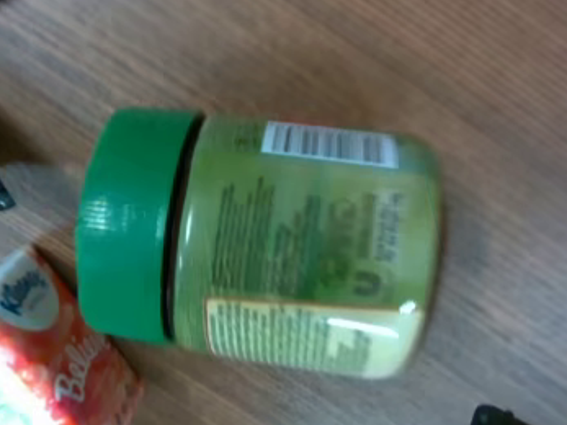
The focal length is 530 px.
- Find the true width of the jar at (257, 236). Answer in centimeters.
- roughly 5.5cm
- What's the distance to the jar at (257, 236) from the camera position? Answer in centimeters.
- roughly 11.2cm
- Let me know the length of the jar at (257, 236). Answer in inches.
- roughly 3.1in
